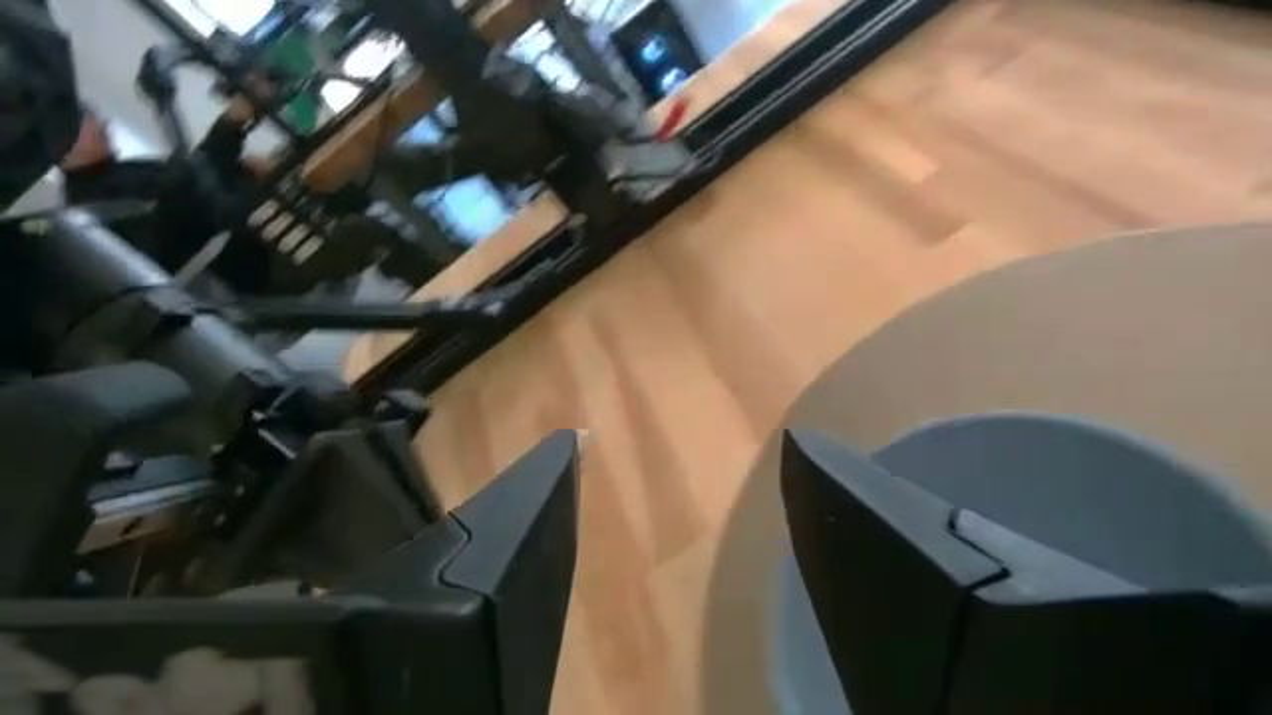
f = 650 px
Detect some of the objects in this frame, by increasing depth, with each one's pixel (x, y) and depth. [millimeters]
beige round plate: [1165, 336], 281 mm
black metal rail: [861, 30], 518 mm

